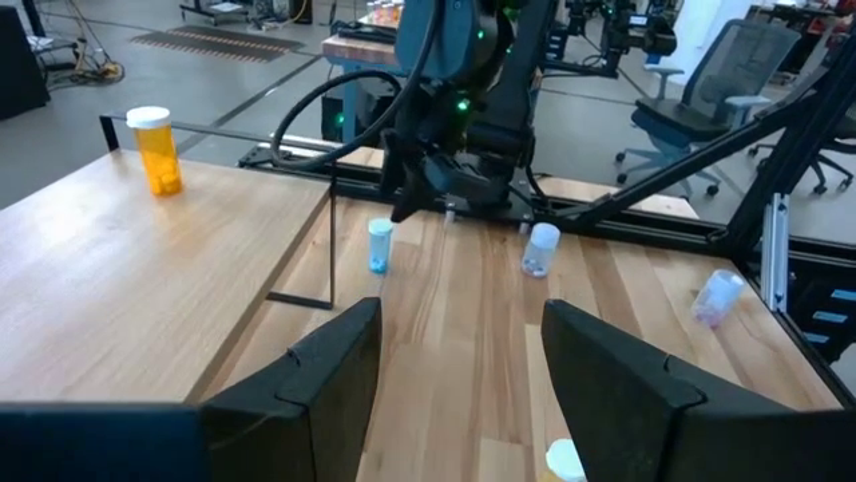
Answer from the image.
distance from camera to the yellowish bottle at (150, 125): 12 inches
